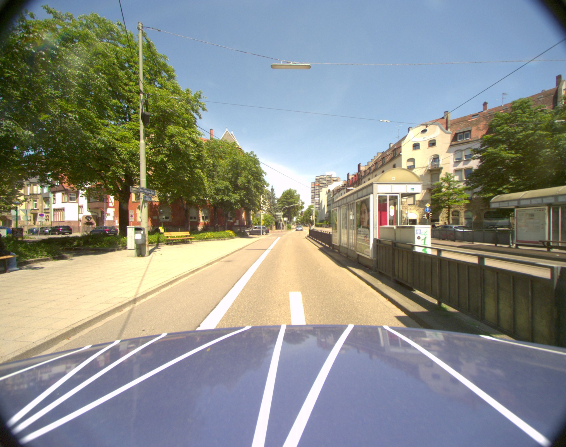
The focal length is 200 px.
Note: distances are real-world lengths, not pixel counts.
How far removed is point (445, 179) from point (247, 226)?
34.9 metres

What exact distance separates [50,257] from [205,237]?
945 centimetres

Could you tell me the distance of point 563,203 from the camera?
7.79 m

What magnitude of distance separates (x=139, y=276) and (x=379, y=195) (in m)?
7.55

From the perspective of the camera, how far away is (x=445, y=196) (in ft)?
103

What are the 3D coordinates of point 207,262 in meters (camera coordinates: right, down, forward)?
(-3.26, 1.58, 8.51)

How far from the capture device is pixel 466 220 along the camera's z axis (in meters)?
33.5

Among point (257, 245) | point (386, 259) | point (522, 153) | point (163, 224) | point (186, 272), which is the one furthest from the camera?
point (163, 224)

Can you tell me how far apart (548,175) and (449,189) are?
18351mm

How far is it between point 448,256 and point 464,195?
30851 millimetres

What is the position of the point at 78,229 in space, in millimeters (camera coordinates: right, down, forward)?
(-43391, 823, 42046)

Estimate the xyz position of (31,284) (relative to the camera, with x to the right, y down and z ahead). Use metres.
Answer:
(-6.42, 1.49, 5.05)

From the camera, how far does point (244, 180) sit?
20.4 meters

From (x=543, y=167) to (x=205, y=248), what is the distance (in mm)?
27191

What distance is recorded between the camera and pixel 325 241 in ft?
43.4

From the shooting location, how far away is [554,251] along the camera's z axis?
9051 millimetres

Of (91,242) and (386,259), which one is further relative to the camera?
(91,242)

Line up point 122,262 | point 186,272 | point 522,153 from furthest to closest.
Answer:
1. point 522,153
2. point 122,262
3. point 186,272

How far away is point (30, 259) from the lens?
22.3 ft

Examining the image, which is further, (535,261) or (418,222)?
(418,222)

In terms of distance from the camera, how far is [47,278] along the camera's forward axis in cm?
564

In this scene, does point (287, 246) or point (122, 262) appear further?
point (287, 246)

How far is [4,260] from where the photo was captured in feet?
17.8
